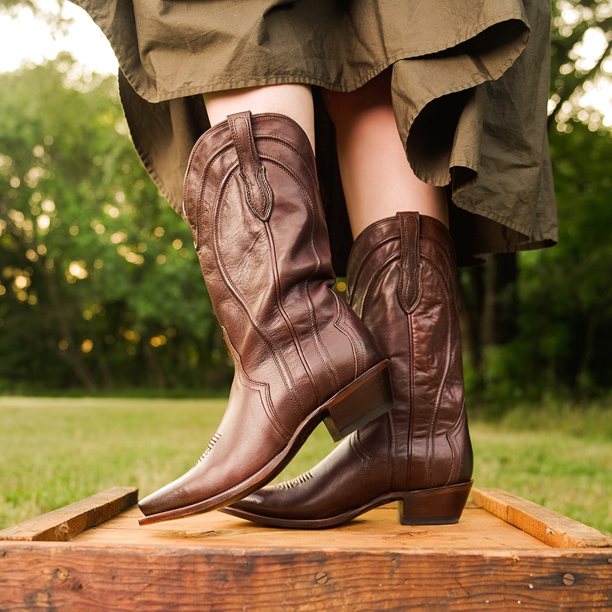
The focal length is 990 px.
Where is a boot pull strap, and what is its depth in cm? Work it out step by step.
Position in the image: (251, 166)
Endpoints: (237, 113), (264, 221)
Apparent size = √((264 − 237)² + (221 − 113)²) = 111 px
True size ≈ 11.3 cm
Depth = focal length × true size ÷ apparent size = 990 × 11.3 ÷ 111 = 100.8 cm
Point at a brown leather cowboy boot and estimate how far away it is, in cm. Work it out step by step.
Position in the image: (271, 311)
Endpoints: (265, 115), (271, 476)
Apparent size = √((271 − 265)² + (476 − 115)²) = 361 px
True size ≈ 36.8 cm
Depth = focal length × true size ÷ apparent size = 990 × 36.8 ÷ 361 = 100.9 cm
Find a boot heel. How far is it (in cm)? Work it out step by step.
Position in the image: (359, 402)
Endpoints: (328, 431), (388, 374)
Apparent size = √((388 − 328)² + (431 − 374)²) = 83 px
True size ≈ 8.5 cm
Depth = focal length × true size ÷ apparent size = 990 × 8.5 ÷ 83 = 101.4 cm
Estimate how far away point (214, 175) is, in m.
1.02
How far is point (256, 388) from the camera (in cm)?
100.4
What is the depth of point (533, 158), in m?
1.13
